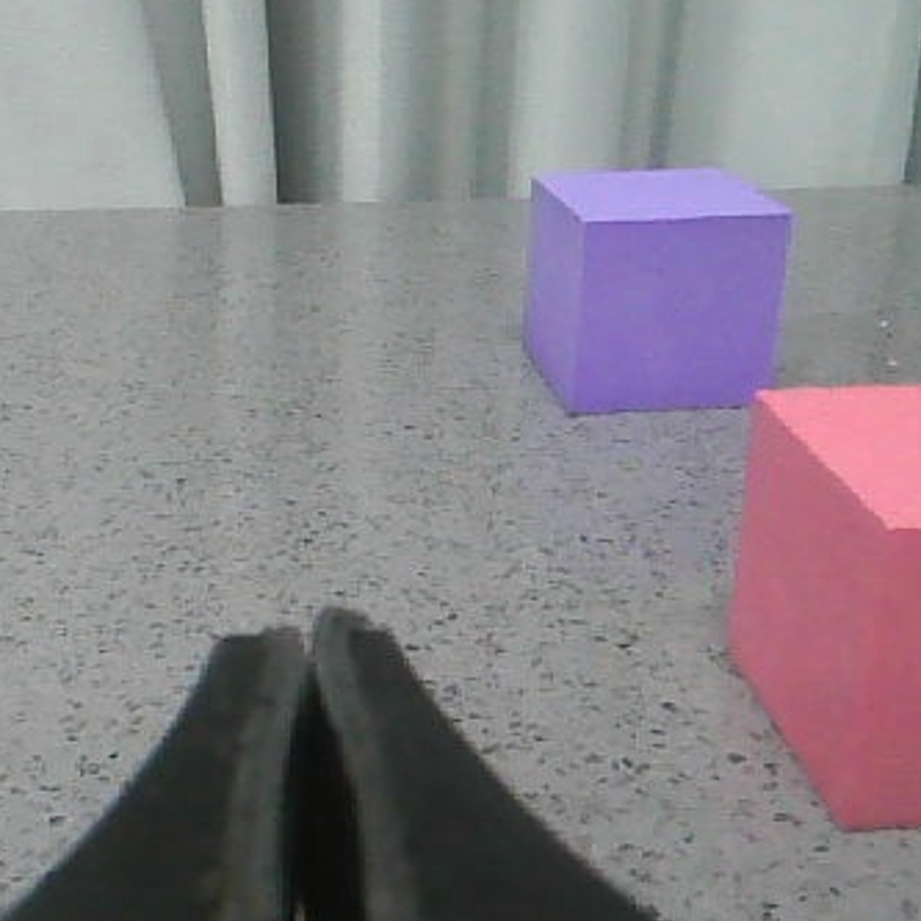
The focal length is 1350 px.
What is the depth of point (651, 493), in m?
0.354
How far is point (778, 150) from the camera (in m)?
0.664
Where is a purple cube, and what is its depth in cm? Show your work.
Pixel: (651, 266)
Endpoints: (529, 290), (781, 290)
Apparent span = 781 - 529 = 252 px
Real span ≈ 7.7 cm
Distance = focal length × real span / apparent span = 1350 × 7.7 / 252 = 41.2 cm
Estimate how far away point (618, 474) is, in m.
0.365
